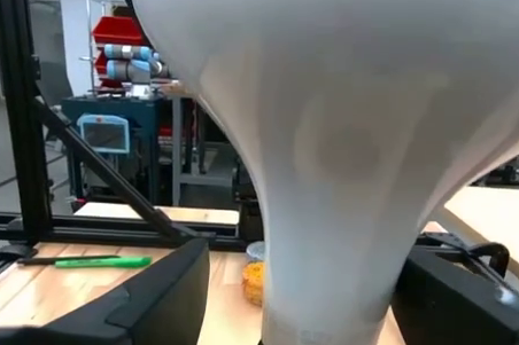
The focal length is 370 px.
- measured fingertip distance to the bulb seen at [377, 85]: 2.5 in
